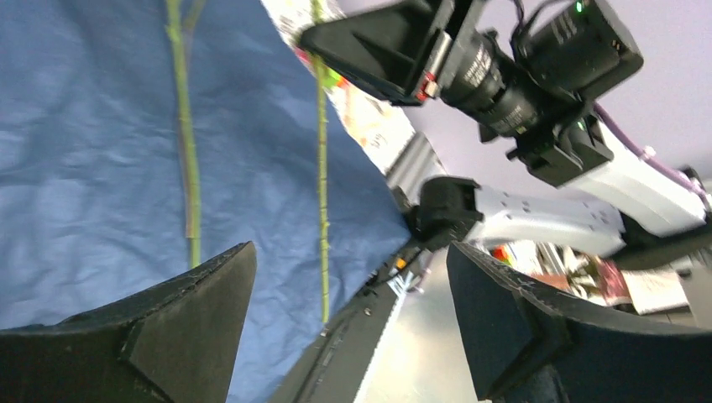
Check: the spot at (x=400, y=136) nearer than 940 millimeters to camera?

yes

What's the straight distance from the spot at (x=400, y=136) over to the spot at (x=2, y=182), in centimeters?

Best guess: 57.6 centimeters.

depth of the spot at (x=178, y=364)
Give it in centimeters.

That's 8.4 centimeters.

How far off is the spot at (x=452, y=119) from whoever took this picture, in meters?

About 0.748 meters from the camera.

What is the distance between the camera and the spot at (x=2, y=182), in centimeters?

It's roughly 24.2 centimeters from the lens.

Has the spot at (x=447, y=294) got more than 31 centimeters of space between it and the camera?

yes

